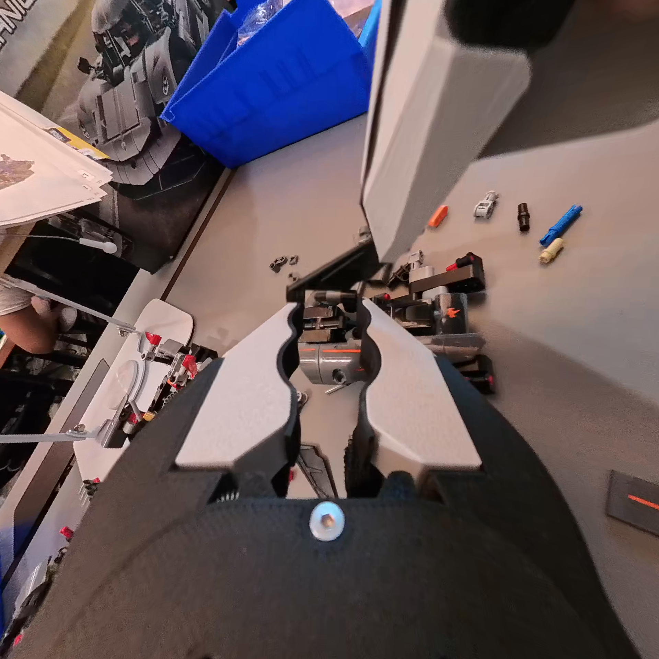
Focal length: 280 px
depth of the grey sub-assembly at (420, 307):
143 millimetres.
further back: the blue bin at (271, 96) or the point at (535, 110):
The blue bin at (271, 96).
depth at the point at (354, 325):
144 millimetres.
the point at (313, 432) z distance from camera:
181 millimetres.
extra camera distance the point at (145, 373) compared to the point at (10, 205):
120 millimetres.
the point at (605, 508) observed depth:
101 millimetres.
